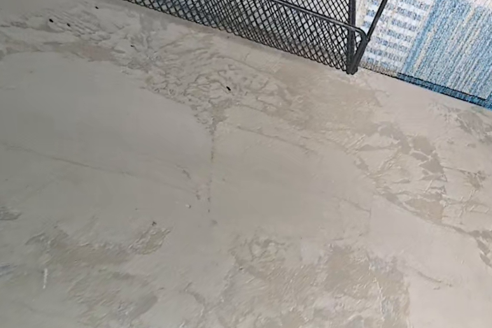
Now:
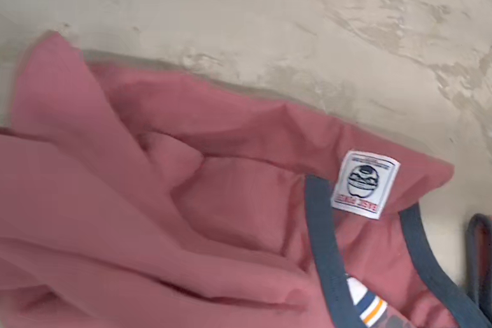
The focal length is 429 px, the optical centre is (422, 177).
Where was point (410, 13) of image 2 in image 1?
[451, 182]
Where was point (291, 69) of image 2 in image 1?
[347, 248]
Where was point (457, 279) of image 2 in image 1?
out of view
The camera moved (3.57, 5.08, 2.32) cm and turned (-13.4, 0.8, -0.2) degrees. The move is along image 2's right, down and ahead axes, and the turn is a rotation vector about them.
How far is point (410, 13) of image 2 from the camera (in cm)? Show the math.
In image 1: (451, 182)
Lens distortion: small, but non-square pixels can throw off triangulation
Estimated depth: about 42.6 cm
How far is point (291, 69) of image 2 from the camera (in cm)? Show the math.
In image 1: (347, 248)
Lens distortion: small, but non-square pixels can throw off triangulation
Estimated depth: about 34.3 cm
